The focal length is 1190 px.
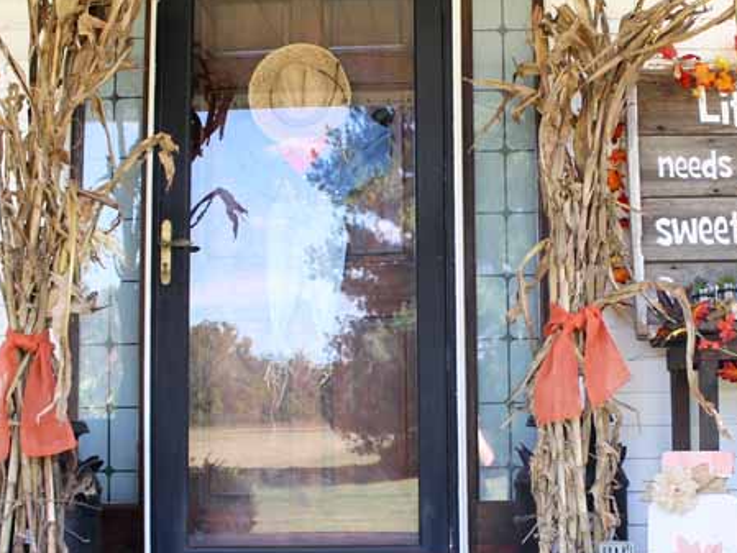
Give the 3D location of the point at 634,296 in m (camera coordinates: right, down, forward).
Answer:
(0.87, 0.06, 3.87)

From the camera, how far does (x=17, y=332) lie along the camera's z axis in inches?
147

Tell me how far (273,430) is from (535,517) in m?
1.07

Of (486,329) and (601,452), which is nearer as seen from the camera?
(601,452)

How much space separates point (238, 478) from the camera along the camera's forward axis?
4.19 m

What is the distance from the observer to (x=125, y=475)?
168 inches

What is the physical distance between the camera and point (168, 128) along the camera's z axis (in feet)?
14.0

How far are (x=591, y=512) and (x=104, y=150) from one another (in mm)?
2194

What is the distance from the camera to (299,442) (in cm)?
419

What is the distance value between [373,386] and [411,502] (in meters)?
0.42

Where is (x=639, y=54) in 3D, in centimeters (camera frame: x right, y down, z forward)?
(84, -69, 367)

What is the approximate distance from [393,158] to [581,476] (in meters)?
1.39

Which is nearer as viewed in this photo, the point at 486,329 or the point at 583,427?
the point at 583,427

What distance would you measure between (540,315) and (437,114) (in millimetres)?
803

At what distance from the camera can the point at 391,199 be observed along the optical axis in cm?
426

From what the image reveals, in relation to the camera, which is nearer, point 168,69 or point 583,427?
point 583,427

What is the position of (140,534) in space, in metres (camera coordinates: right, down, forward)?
(-0.79, 0.90, 4.19)

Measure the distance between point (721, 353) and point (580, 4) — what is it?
1158 millimetres

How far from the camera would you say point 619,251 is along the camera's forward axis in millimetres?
3791

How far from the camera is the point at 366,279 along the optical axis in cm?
423

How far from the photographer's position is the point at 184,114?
4279mm
